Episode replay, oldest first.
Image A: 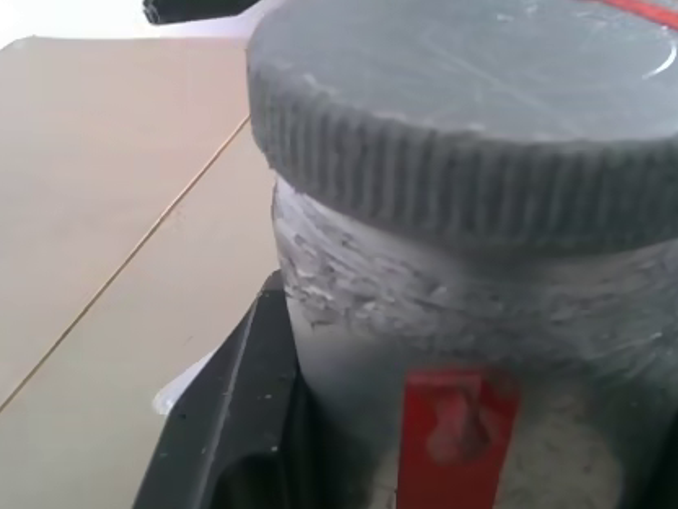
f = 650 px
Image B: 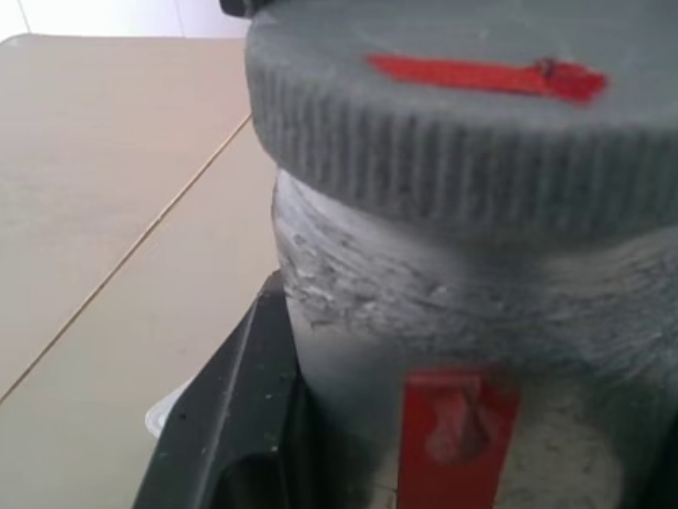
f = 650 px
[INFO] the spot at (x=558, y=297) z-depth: 5.1cm
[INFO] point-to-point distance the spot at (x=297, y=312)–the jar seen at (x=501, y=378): 2.0cm
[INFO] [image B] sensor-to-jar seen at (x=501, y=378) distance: 5.4cm
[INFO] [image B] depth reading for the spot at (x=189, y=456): 6.0cm
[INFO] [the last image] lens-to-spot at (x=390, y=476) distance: 6.3cm
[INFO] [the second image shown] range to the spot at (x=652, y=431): 6.0cm
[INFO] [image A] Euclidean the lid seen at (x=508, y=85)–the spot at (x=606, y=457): 3.6cm
